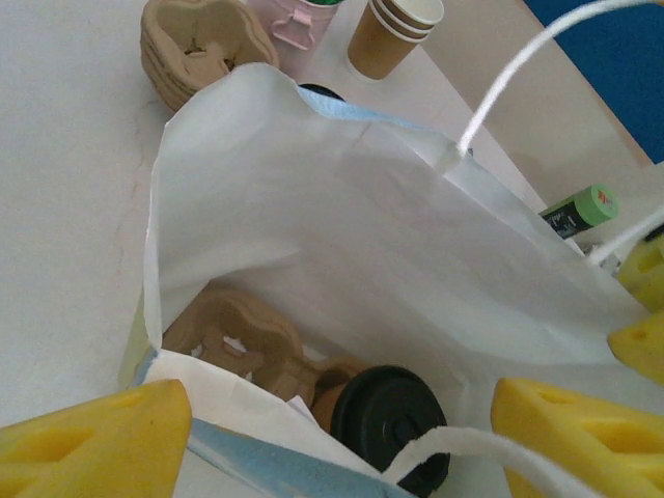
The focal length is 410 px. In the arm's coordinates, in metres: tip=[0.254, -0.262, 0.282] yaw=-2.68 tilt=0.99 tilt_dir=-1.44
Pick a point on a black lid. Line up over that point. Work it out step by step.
Black lid: at (386, 407)
Where the gripper would land: (184, 438)
Error right in the image ≈ 0.106 m
Error up in the image ≈ 0.015 m
Image right, in the arm's axes = (cos(yaw), sin(yaw)) = (cos(-2.68), sin(-2.68)) = (-0.895, -0.445)
Image up, in the arm's axes = (-sin(yaw), cos(yaw)) = (0.445, -0.895)
Move = error right × image right + error up × image up = 0.106 × (-0.895, -0.445) + 0.015 × (0.445, -0.895) = (-0.088, -0.061) m
Target = tip + move = (0.254, -0.262) + (-0.088, -0.061) = (0.166, -0.323) m
Distance to move = √((-0.088)² + (-0.061)²) = 0.107 m
Lined up before moving (within 0.02 m)? 0.107 ≥ 0.02, so no
